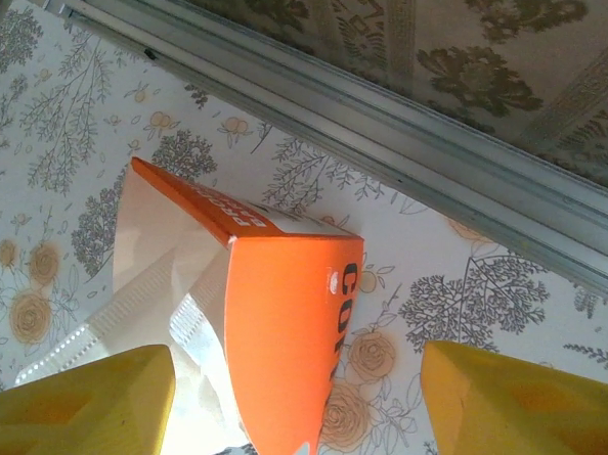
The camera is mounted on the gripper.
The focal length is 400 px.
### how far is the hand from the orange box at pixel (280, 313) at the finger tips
The gap is 5.5 cm.

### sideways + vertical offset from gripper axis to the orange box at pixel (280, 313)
It's 0.5 cm left and 2.6 cm down in the gripper's frame.

